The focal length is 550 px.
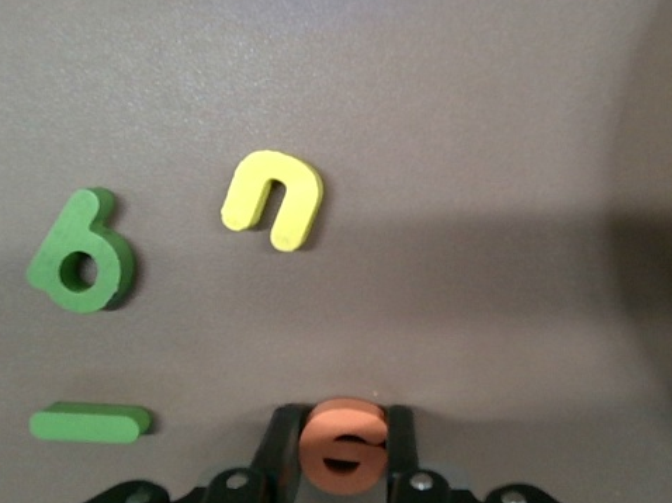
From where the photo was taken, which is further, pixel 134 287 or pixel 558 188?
pixel 134 287

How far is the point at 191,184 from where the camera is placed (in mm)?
155

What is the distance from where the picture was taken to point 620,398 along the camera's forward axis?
146 millimetres

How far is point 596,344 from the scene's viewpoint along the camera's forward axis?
0.475ft

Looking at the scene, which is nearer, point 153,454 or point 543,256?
point 543,256

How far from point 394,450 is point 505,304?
49 mm

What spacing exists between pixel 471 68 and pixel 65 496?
0.17m

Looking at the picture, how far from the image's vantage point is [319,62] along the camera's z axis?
0.476 ft

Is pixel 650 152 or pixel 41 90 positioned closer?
pixel 650 152

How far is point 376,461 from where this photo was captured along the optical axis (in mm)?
150

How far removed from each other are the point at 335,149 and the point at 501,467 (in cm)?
10.2

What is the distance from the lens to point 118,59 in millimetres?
153

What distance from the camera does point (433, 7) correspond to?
13.9 cm

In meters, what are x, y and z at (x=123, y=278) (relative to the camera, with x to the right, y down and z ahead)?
(-0.058, 0.008, 0.155)

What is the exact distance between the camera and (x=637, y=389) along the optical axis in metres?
0.14

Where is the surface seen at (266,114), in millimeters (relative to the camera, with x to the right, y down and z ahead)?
(-19, -37, 149)

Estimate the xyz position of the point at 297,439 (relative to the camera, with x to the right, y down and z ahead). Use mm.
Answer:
(-11, 52, 154)

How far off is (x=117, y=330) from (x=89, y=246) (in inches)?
1.07

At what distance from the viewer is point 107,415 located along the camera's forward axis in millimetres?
162
